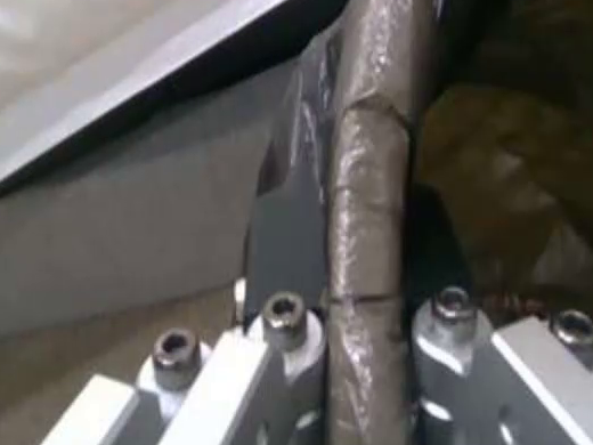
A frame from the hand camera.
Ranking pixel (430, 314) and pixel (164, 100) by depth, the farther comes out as pixel (164, 100).
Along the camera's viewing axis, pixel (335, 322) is eleven centimetres out.
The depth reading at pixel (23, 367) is sixty-one centimetres.
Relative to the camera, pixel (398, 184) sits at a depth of eleven centimetres.
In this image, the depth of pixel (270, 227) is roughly twelve centimetres.
